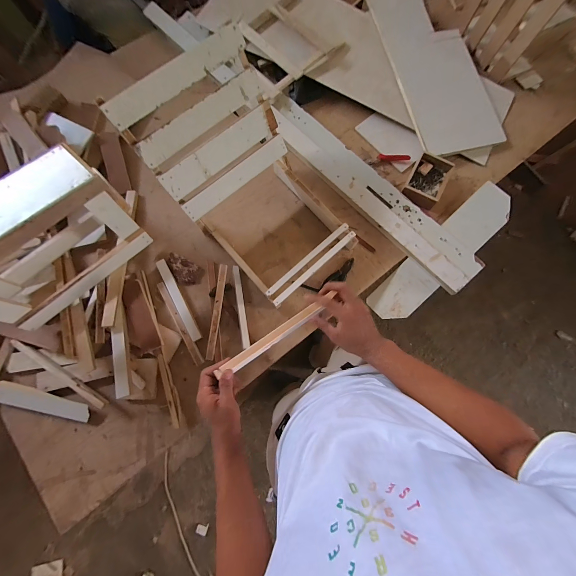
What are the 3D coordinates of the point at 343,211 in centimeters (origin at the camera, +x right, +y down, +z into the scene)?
(17.1, -23.5, 76.6)

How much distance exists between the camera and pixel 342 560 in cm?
21.4

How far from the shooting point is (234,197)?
75.6 centimetres

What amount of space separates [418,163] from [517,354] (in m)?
1.266

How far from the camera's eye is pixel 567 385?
1319mm

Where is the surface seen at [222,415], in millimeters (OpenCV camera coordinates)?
(-112, 217, 427)

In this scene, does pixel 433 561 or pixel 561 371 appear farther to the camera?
pixel 561 371

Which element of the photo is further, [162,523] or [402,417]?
[162,523]

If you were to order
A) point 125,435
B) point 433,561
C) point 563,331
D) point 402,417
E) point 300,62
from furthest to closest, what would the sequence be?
point 563,331
point 300,62
point 125,435
point 402,417
point 433,561

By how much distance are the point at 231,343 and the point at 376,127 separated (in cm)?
82.2

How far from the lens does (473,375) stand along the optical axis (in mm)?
1322

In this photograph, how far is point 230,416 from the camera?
0.431 metres

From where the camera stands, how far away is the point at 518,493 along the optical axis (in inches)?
7.78

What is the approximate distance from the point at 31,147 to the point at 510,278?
223.1 centimetres

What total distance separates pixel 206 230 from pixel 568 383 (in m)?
1.932

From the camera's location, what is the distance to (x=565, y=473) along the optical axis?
0.249 metres

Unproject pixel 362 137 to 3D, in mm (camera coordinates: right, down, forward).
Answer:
(244, -495, 824)

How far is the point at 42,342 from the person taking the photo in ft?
2.039

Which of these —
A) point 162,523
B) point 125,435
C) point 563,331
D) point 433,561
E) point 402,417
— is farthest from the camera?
point 563,331

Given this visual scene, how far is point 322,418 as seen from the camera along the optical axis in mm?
393

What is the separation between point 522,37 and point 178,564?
8.218 feet

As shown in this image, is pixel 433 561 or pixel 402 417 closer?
pixel 433 561

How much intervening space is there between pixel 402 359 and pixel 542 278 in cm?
177.3
